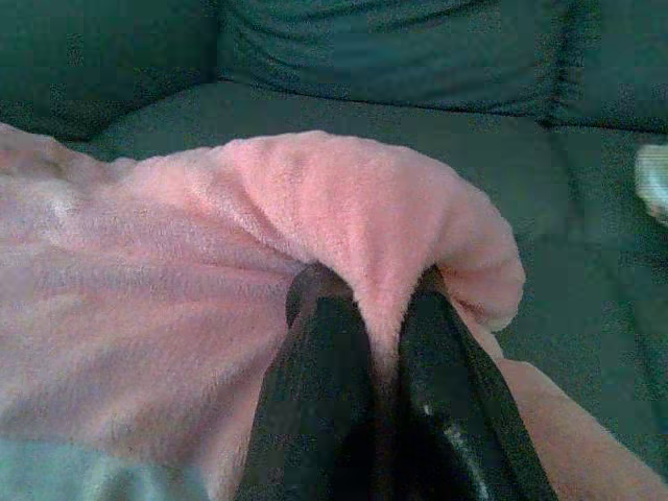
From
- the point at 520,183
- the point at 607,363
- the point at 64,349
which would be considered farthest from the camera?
the point at 520,183

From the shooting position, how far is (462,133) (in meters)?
0.478

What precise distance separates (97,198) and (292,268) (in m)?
0.071

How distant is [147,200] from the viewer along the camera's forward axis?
0.120 m

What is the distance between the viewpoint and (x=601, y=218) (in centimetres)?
34.4

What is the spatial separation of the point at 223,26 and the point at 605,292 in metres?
0.588

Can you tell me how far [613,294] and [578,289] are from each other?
21 mm

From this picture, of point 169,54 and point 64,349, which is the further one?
point 169,54

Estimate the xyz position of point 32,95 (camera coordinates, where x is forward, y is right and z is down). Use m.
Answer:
(0.408, -0.297, -0.149)

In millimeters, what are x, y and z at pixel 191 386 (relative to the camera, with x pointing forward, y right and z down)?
(84, -29, 28)

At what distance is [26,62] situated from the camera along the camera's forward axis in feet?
1.336

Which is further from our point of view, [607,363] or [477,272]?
[607,363]

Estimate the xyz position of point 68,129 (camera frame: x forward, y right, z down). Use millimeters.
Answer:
(441, -283, -124)

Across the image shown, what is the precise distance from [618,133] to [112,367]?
1.840ft

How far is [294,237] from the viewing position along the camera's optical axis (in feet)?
0.305

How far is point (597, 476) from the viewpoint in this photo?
0.069 metres

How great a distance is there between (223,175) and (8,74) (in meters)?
0.422

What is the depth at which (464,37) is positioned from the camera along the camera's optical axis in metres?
0.504

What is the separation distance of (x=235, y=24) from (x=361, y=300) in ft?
2.033

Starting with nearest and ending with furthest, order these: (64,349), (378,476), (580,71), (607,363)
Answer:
(378,476)
(64,349)
(607,363)
(580,71)

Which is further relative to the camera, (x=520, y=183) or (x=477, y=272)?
(x=520, y=183)

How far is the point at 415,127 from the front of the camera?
0.486 m

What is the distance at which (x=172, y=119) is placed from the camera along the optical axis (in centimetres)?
49.3
